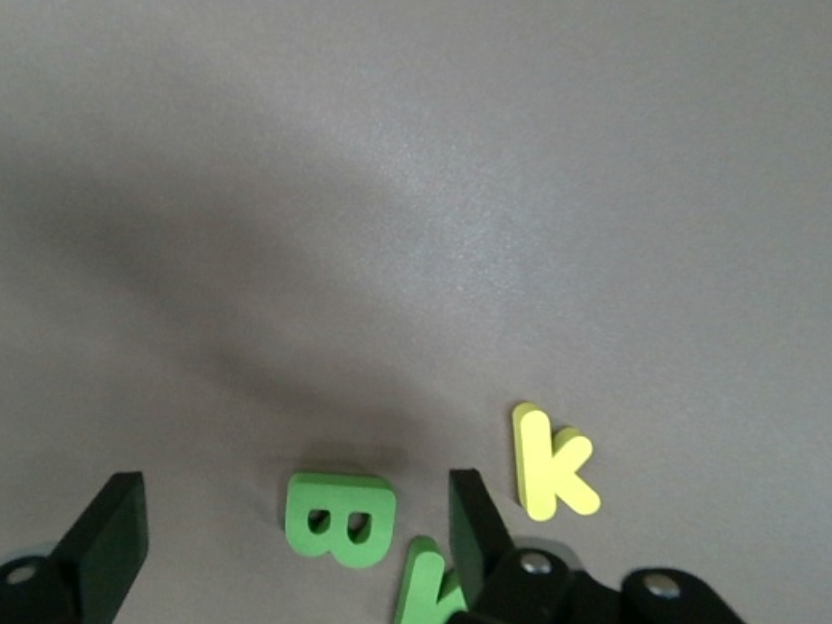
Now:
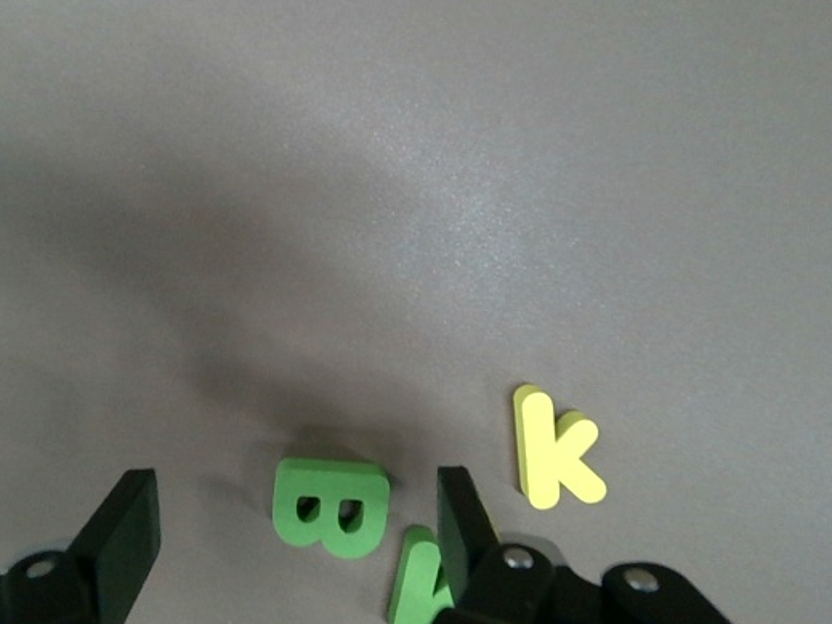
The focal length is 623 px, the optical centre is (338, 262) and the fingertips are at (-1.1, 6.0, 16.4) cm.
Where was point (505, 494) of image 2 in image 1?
[506, 507]
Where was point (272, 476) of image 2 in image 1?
[285, 489]
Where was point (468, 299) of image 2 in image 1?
[470, 322]
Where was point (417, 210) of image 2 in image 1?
[422, 239]
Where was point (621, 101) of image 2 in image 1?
[614, 136]
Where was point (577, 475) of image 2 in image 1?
[573, 488]
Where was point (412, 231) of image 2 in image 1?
[417, 258]
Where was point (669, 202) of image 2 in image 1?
[659, 231]
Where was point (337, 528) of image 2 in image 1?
[346, 539]
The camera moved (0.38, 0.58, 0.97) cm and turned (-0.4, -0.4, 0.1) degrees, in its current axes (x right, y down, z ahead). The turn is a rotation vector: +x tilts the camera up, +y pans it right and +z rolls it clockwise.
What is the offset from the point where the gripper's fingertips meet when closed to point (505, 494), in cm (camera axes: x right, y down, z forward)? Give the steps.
Same point in image 1: (506, 507)
Lens distortion: small
With the camera's turn undone = (506, 507) rotated by (0.4, 0.4, -0.1) degrees = (511, 502)
Shift in y = 502 - 494 = 8 px, too small to triangulate
Depth ≈ 17.6 cm
Right of the camera = (x - centre x) * depth / focal length = (505 - 338) * 17.6 / 623 = 4.7 cm
Down from the camera = (y - centre y) * depth / focal length = (494 - 262) * 17.6 / 623 = 6.6 cm
From the fingertips = (right, down, depth) - fingertips = (4.7, 6.6, 17.6) - (-1.1, 6.0, 16.4) = (5.8, 0.6, 1.2) cm
Between the fingers? no
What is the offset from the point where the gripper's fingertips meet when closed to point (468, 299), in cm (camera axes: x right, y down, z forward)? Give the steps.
Same point in image 1: (470, 322)
Lens distortion: small
With the camera's turn undone = (470, 322) rotated by (0.4, 0.4, -0.1) degrees = (475, 317)
Shift in y = 317 - 299 = 18 px
Pixels from centre = 317 - 262 = 55 px
Depth = (focal length * move down - pixels from centre * move ahead) / shift = (623 * 0.58 - 55 * 0.97) / 18 = (361.34 - 53.35) / 18 = 307.99 / 18 = 17.1 cm
Right of the camera = (x - centre x) * depth / focal length = (468 - 338) * 17.1 / 623 = 3.6 cm
Down from the camera = (y - centre y) * depth / focal length = (299 - 262) * 17.1 / 623 = 1.0 cm
From the fingertips = (right, down, depth) - fingertips = (3.6, 1.0, 17.1) - (-1.1, 6.0, 16.4) = (4.7, -5.0, 0.7) cm
Between the fingers? no
